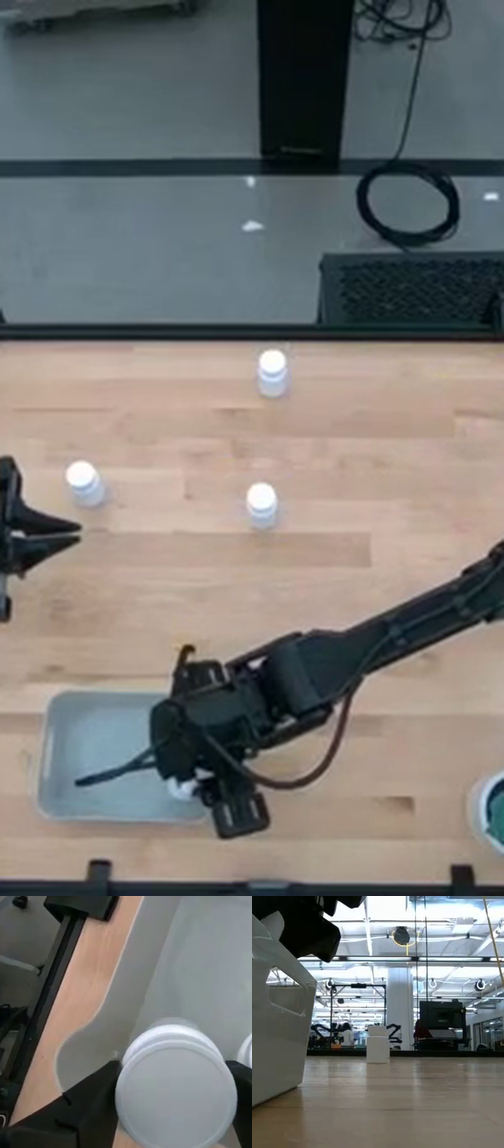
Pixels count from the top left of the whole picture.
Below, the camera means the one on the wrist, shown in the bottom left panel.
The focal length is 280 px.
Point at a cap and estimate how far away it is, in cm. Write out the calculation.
Position in the image: (164, 1043)
Edge pixels: (115, 1091), (236, 1091)
Apparent size = 236 - 115 = 121 px
Real size ~ 3.6 cm
Distance from the camera = focal length * real size / apparent size = 280 * 3.6 / 121 = 8.3 cm
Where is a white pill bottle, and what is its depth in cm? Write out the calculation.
Position in the image: (176, 1093)
Edge pixels: (115, 1090), (236, 1090)
Apparent size = 236 - 115 = 121 px
Real size ~ 3.6 cm
Distance from the camera = focal length * real size / apparent size = 280 * 3.6 / 121 = 8.3 cm
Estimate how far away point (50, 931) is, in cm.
114.1
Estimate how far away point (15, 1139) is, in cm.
3.5
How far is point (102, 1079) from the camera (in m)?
0.085
